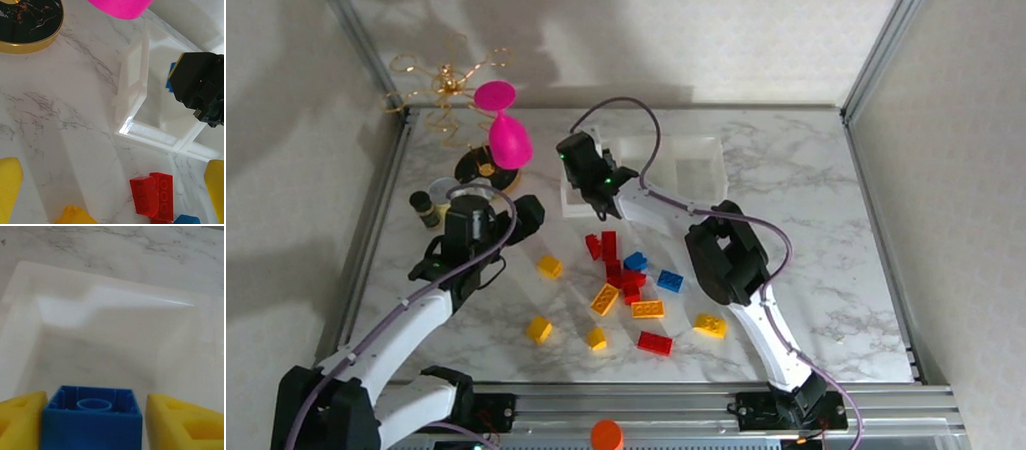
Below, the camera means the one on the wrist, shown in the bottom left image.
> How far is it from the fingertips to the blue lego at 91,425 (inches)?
0.6 inches.
